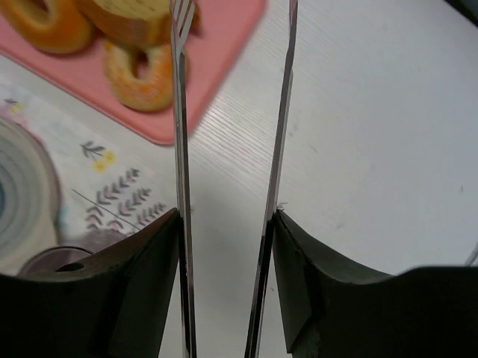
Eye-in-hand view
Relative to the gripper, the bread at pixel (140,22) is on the left.
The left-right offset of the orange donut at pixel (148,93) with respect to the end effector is 9 cm to the left.
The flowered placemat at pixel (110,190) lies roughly 22 cm from the fingertips.
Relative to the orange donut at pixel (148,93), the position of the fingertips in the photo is lower.
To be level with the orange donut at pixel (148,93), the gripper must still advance 17 cm.
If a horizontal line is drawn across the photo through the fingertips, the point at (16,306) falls below it.
